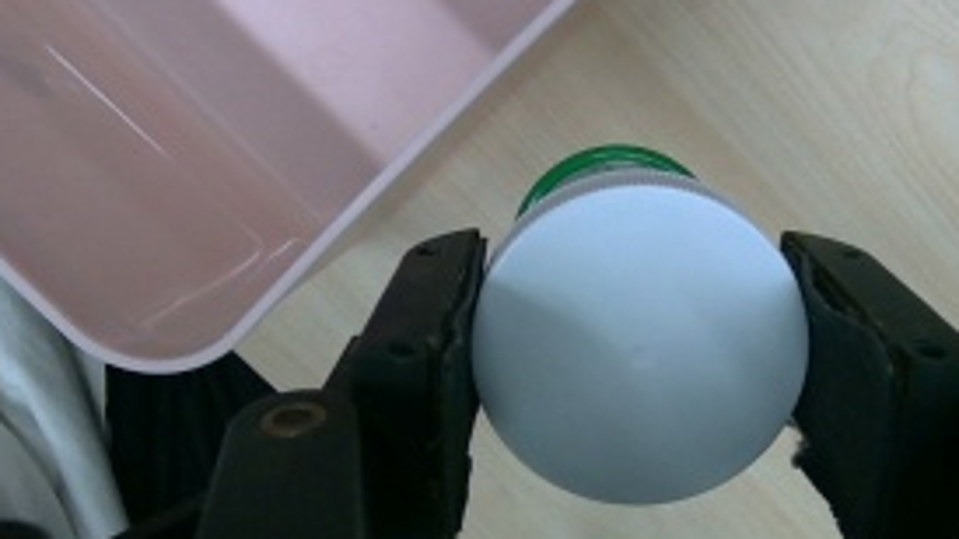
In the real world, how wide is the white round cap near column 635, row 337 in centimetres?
I'd say 3.9 centimetres.

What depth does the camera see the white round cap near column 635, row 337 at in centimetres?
Around 8.6 centimetres.

